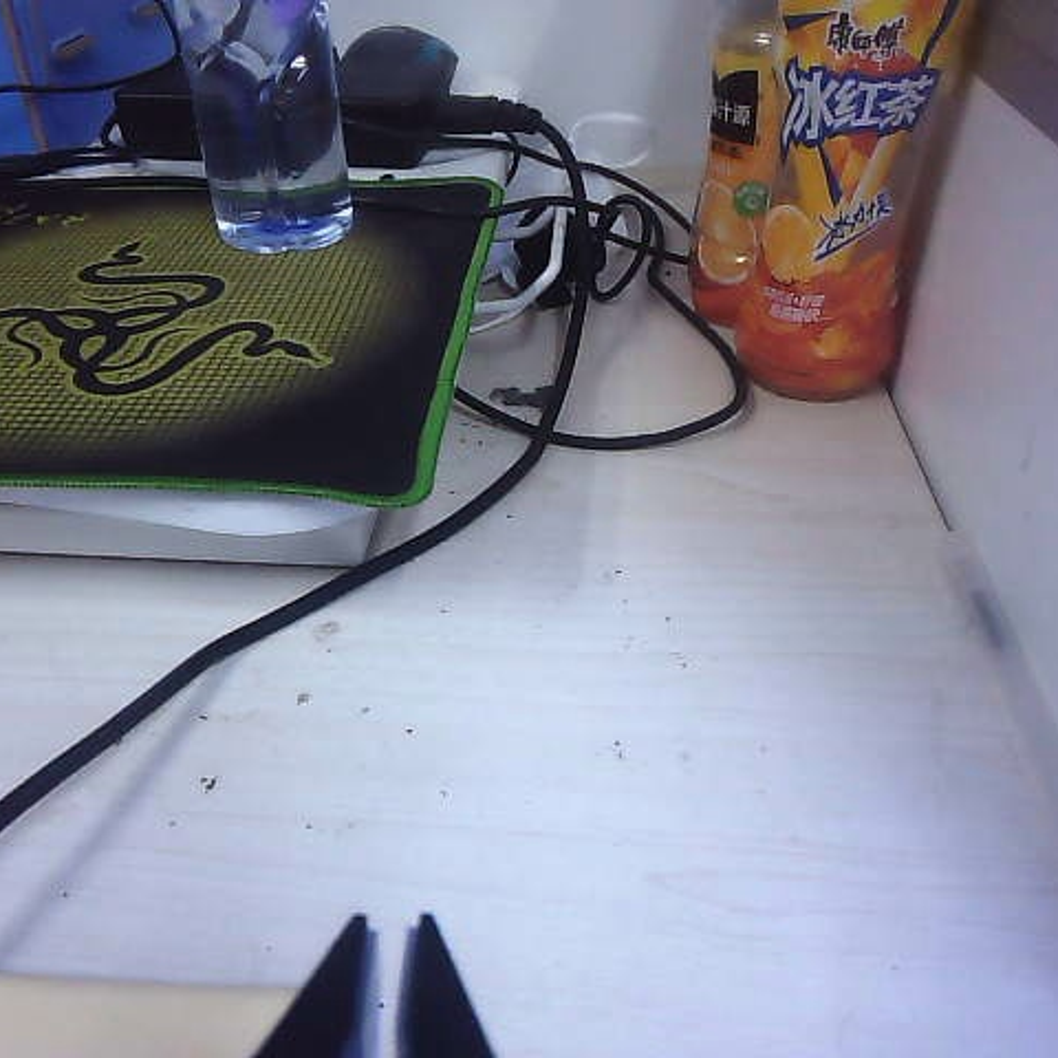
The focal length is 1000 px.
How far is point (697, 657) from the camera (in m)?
0.31
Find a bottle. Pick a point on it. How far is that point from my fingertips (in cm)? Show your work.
Where the fingertips would meet: at (390, 916), depth ~ 9.6 cm
Bottle: at (276, 133), depth ~ 38.1 cm
Ahead = object depth - fingertip depth = 38.1 - 9.6 = 28.5 cm
Right of the fingertips ~ -7.0 cm
Down from the fingertips ~ -18.6 cm
Total distance = sqrt(ahead**2 + right**2 + down**2) = sqrt(28.5**2 + (-7.0)**2 + (-18.6)**2) = 34.7 cm
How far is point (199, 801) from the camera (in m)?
0.27
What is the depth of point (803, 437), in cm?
41.1
